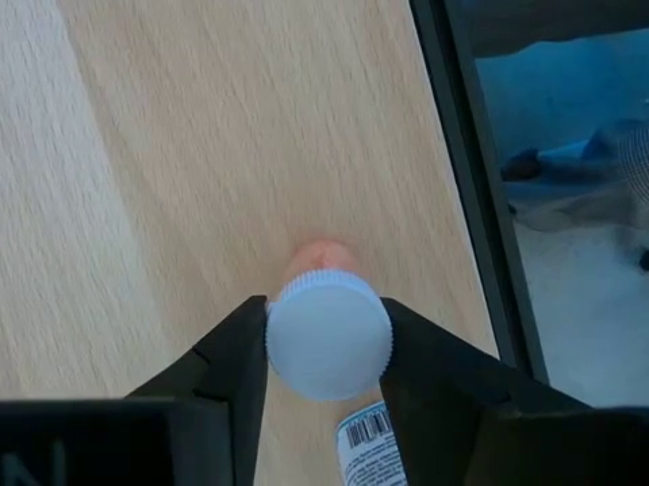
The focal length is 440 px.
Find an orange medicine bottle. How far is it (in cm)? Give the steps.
Location: (327, 338)
Edges: (269, 361), (376, 293)
Size in the image = sqrt((376 - 269)^2 + (361 - 293)^2) = 127 px
True size ≈ 2.7 cm
Depth = focal length * true size / size in the image = 440 * 2.7 / 127 = 9.4 cm
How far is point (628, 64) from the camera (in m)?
0.985
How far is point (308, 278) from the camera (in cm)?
9.2
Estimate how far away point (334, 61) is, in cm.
14.8
